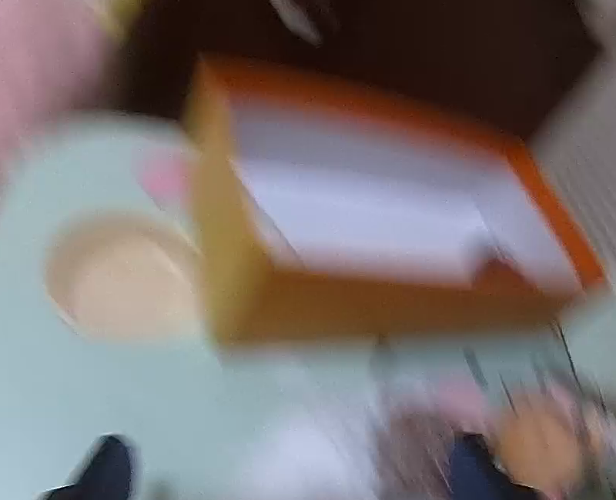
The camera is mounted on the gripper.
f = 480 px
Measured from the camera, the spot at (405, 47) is 76.4 cm away.
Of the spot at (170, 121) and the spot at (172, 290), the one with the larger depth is the spot at (170, 121).
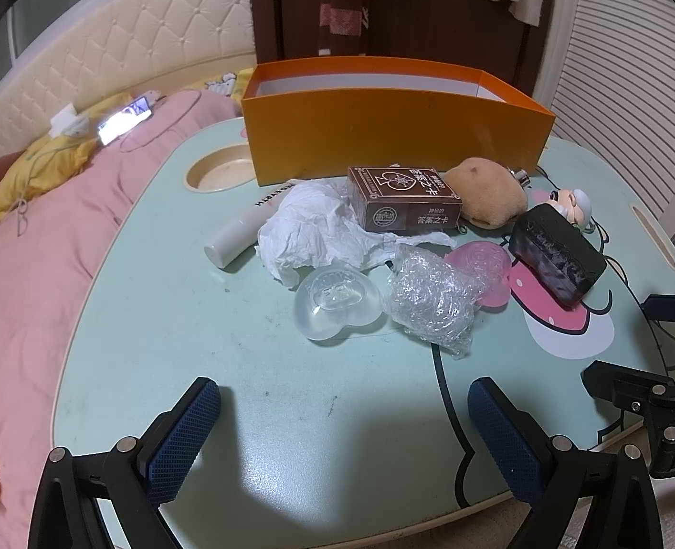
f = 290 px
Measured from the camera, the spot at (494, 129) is 17.8 cm away.
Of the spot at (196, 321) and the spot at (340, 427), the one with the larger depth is the spot at (196, 321).
